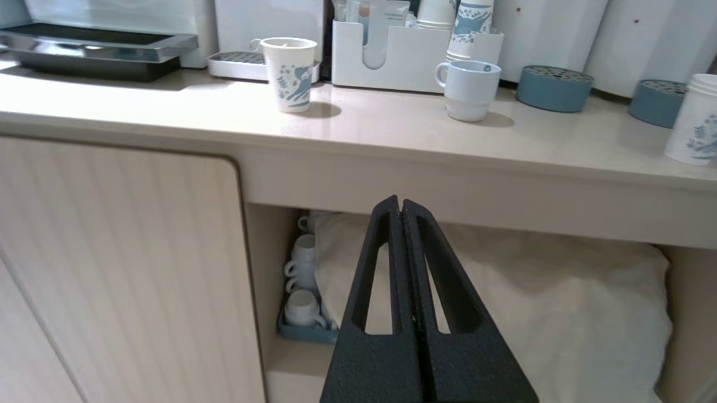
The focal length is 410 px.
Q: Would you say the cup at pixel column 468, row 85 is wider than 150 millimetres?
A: No
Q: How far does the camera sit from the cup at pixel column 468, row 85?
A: About 568 millimetres
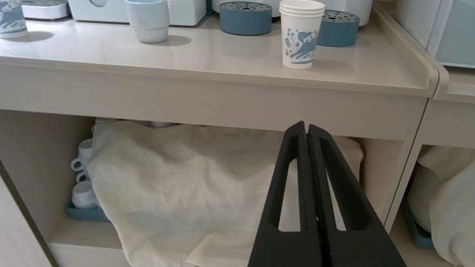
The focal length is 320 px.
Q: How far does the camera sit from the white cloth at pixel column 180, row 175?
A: About 800 millimetres
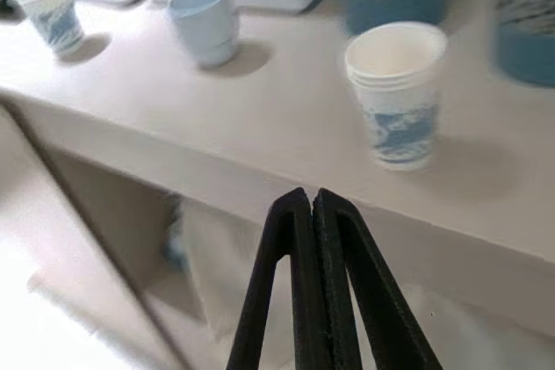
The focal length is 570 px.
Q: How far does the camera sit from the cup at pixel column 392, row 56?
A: About 439 millimetres
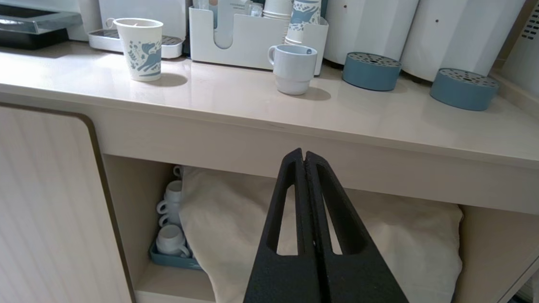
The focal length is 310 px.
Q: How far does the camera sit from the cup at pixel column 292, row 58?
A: About 524 millimetres
